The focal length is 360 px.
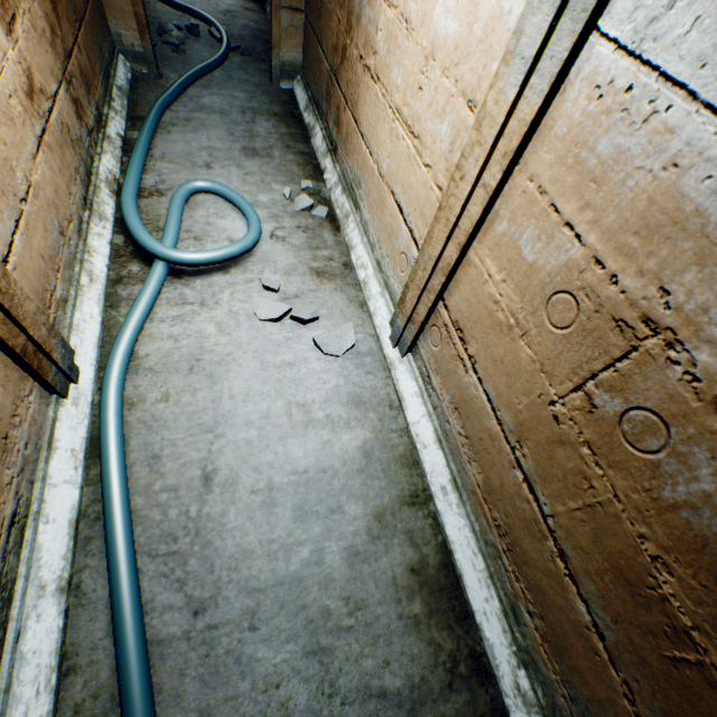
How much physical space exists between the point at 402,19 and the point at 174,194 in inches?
68.7

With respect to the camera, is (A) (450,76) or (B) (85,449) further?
(B) (85,449)

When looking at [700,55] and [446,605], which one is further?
[446,605]

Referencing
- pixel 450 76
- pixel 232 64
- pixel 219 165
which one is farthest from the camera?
pixel 232 64

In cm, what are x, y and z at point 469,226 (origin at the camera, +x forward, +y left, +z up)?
(135, -42, 50)

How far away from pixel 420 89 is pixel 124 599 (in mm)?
2401

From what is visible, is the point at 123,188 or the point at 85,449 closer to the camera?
the point at 85,449

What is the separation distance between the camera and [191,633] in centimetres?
134

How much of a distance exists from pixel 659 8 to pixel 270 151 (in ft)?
9.85

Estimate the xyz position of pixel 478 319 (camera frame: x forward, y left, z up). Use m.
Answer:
(1.42, -0.48, 0.15)

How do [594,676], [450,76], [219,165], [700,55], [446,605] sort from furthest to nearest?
[219,165] > [446,605] > [450,76] > [594,676] > [700,55]

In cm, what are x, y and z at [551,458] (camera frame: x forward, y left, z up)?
(115, -62, -32)

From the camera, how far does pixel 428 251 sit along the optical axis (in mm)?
1613

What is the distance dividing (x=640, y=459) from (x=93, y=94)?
3.69 m

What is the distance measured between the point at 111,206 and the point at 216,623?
98.0 inches

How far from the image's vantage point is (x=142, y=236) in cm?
212

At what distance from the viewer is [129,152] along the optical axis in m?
2.78

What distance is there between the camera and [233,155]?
3.03 metres

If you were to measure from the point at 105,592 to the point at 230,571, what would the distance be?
1.46 feet

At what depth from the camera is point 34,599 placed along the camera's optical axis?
48.1 inches

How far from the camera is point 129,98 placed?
3141mm

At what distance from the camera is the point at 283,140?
330 cm

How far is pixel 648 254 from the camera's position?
81 cm
